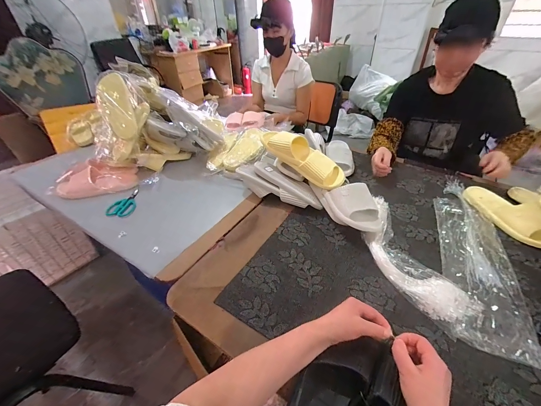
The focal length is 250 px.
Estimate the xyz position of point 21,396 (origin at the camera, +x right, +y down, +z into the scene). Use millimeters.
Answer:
(-635, 493, 627)

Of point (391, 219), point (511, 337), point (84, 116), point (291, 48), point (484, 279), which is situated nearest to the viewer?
point (511, 337)

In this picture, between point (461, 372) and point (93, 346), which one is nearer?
point (461, 372)

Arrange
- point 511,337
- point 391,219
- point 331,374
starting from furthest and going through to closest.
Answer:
1. point 391,219
2. point 511,337
3. point 331,374

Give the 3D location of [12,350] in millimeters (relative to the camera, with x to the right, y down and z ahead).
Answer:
(-1091, 623, 1039)

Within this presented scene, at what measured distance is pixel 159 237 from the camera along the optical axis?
916mm

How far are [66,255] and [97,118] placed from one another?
809 millimetres

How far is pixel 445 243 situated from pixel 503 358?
0.945ft

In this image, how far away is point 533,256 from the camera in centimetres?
64.9

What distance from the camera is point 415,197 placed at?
840 mm

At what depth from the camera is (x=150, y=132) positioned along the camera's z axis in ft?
3.127

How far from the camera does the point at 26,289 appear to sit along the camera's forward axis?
977mm

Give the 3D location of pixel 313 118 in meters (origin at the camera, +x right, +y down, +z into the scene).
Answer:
(0.308, -0.600, 1.747)

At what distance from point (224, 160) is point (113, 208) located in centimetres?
41.0

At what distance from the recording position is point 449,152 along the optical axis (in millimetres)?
1074

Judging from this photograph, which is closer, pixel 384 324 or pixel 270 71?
pixel 384 324

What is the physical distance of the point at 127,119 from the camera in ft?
2.857

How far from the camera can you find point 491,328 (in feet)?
1.608

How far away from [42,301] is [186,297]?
922 mm

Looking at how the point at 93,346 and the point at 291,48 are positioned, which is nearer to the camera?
the point at 93,346

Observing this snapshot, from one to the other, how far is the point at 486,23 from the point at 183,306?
1229 mm

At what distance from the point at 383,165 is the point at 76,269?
5.670 ft

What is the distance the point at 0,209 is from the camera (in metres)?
1.196
